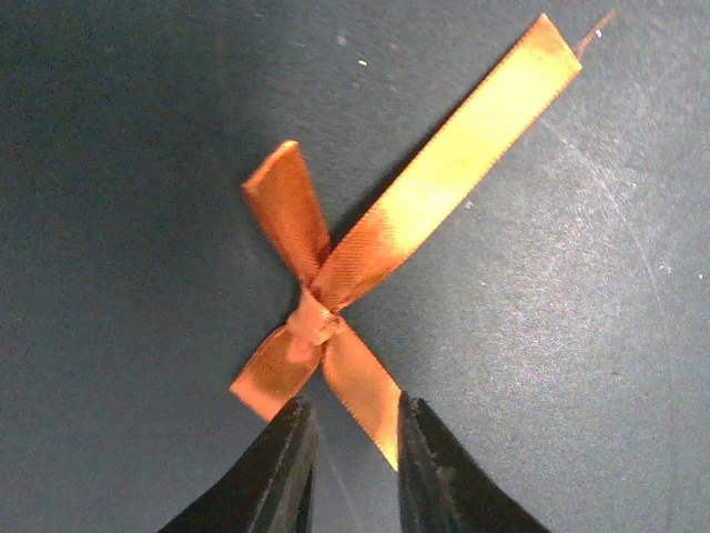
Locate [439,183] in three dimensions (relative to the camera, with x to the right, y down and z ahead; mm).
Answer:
(18, -19, 96)

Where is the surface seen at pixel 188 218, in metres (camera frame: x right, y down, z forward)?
(-0.039, -0.012, 0.101)

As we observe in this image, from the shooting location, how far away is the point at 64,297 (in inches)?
4.16

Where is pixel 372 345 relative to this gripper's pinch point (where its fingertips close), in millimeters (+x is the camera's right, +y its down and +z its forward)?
(3, -15, 11)

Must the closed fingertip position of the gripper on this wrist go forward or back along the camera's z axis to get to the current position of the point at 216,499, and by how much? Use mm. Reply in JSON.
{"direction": "back", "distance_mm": 41}

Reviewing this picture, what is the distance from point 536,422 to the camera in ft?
0.36

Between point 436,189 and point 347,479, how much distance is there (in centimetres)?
7.8

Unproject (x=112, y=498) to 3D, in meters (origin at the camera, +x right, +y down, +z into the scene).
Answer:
(-0.067, 0.062, 0.118)

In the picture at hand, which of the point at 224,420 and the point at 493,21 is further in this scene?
the point at 224,420

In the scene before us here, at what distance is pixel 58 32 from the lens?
0.09 meters

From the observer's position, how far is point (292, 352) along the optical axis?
0.344ft

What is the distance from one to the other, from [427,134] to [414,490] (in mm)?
72

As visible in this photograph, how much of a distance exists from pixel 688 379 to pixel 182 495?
134 millimetres

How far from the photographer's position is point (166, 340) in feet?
0.35

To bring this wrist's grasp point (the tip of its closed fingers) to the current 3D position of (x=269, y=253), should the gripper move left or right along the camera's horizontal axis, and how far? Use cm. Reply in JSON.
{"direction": "left", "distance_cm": 2.1}

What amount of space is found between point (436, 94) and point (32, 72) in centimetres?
8.8

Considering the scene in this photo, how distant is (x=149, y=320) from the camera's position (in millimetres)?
107

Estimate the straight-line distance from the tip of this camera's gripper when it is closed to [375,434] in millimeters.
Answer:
17

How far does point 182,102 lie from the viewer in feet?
0.31

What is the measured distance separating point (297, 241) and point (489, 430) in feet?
0.22

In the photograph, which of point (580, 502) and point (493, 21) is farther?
point (580, 502)

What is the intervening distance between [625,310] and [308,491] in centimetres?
8.3

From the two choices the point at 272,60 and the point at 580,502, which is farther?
the point at 580,502

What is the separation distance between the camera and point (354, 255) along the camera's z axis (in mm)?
98

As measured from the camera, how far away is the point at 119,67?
0.09 meters
